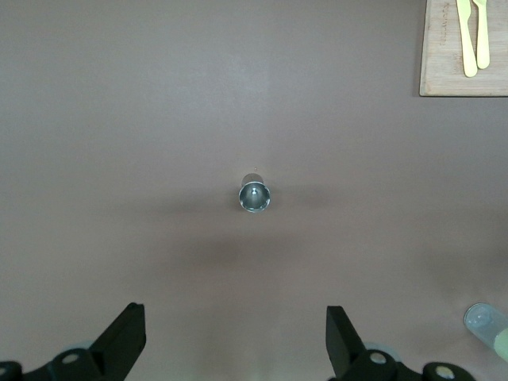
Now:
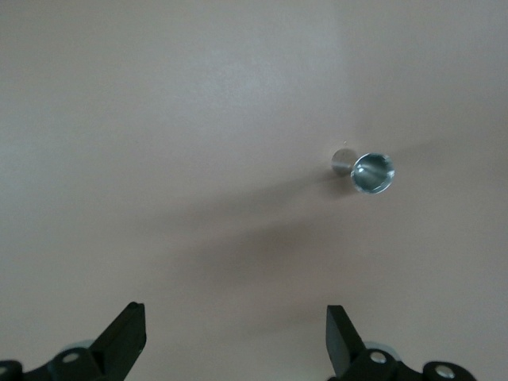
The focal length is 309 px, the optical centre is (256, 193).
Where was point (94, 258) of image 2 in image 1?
[29, 211]
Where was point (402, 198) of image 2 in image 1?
[292, 222]
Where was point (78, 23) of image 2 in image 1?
[62, 20]
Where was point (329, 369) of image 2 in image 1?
[206, 348]
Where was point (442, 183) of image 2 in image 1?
[324, 219]
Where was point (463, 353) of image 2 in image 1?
[316, 356]
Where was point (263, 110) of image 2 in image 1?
[197, 128]
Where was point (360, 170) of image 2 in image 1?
[249, 192]
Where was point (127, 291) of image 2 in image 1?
[50, 245]
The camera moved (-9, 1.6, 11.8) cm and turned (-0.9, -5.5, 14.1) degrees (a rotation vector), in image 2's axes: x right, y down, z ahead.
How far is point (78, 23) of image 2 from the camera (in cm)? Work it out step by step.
In image 1: (62, 20)
Lens distortion: small
With the camera's turn undone = (62, 20) rotated by (0.9, 5.5, -14.1) degrees = (66, 70)
Disparity in y = 70 - 23 = 47 px
Pixels from centre = 70 - 193 = -123 px
Depth = (focal length * move down - pixels from centre * move ahead) / disparity = (309 * 1.6 - (-123) * 11.8) / 47 = (494.4 - (-1451.4)) / 47 = 1945.8 / 47 = 41.4 cm
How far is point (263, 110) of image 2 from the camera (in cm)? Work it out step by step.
In image 1: (197, 128)
Lens distortion: small
With the camera's turn undone = (197, 128) rotated by (0.9, 5.5, -14.1) degrees = (212, 137)
Disparity in x = 212 - 263 = -51 px
Pixels from centre = 212 - 256 = -44 px
Depth = (focal length * move right - pixels from centre * move ahead) / disparity = (309 * (-9) - (-44) * 11.8) / (-51) = (-2781 - (-519.2)) / (-51) = -2261.8 / (-51) = 44.3 cm
